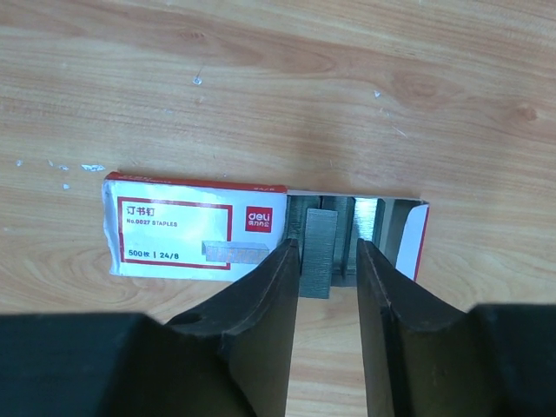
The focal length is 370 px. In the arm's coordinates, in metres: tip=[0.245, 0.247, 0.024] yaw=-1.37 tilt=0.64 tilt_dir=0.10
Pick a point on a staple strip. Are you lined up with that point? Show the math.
Staple strip: at (318, 261)
Going straight down, the gripper lands at: (313, 248)
Gap right in the image ≈ 0.002 m
Gap up in the image ≈ -0.006 m
Image right, in the arm's axes = (cos(yaw), sin(yaw)) = (cos(-1.37), sin(-1.37)) = (0.199, -0.980)
Image up, in the arm's axes = (-sin(yaw), cos(yaw)) = (0.980, 0.199)
Move = gap right · image right + gap up · image up = 0.002 · (0.199, -0.980) + (-0.006) · (0.980, 0.199) = (-0.005, -0.003) m
New position = tip + move = (0.245, 0.247) + (-0.005, -0.003) = (0.240, 0.244) m
Distance to move = √((-0.005)² + (-0.003)²) = 0.006 m
Lined up (within 0.02 m)? 0.006 < 0.02, so yes
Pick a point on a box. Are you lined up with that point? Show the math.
Box: at (181, 229)
Going straight down, the gripper lands at: (313, 248)
Gap right in the image ≈ -0.051 m
Gap up in the image ≈ 0.011 m
Image right, in the arm's axes = (cos(yaw), sin(yaw)) = (cos(-1.37), sin(-1.37)) = (0.199, -0.980)
Image up, in the arm's axes = (-sin(yaw), cos(yaw)) = (0.980, 0.199)
Move = gap right · image right + gap up · image up = -0.051 · (0.199, -0.980) + 0.011 · (0.980, 0.199) = (0.001, 0.052) m
New position = tip + move = (0.245, 0.247) + (0.001, 0.052) = (0.246, 0.299) m
Distance to move = √(0.001² + 0.052²) = 0.052 m
Lined up (within 0.02 m)? 0.052 ≥ 0.02, so no
